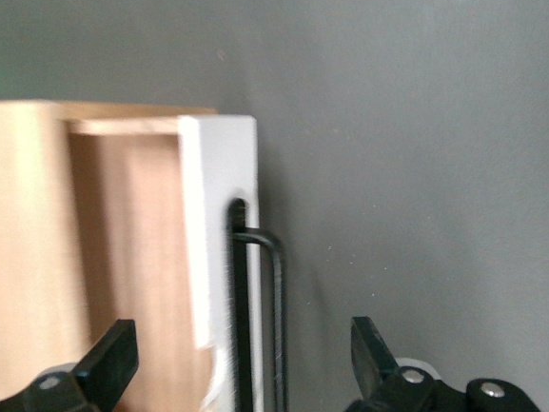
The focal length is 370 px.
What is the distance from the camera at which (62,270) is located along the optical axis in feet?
0.77

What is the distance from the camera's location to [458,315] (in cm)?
35.6

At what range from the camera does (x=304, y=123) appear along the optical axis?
371mm

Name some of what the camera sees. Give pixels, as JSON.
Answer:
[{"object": "black wire handle", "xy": [275, 332]}]

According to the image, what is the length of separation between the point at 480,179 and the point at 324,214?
14.5 centimetres

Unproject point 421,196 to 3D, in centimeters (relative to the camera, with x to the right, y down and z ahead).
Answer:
(13.7, -0.9, 34.6)

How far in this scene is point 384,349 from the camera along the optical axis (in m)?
0.12

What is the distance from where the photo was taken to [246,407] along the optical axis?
272mm

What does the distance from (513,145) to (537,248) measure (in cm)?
9.3

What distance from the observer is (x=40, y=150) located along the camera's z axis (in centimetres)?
21.6

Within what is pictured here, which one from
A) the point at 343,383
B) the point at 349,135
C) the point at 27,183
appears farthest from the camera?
the point at 343,383

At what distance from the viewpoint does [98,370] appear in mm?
118

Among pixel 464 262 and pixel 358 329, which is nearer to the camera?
pixel 358 329

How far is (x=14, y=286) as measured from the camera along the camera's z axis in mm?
252

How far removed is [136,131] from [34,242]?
98 millimetres

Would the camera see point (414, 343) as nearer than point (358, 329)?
No

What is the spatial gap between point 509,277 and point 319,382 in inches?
9.13

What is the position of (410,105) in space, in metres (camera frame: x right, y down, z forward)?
(0.123, -0.091, 0.333)
